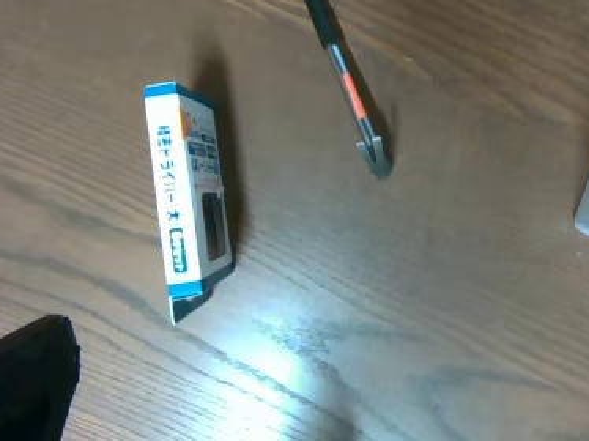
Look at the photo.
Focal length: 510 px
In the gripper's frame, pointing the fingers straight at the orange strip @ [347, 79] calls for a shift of 0.7 centimeters to the left and 4.2 centimeters down.
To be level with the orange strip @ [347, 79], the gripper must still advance 29.5 centimeters.
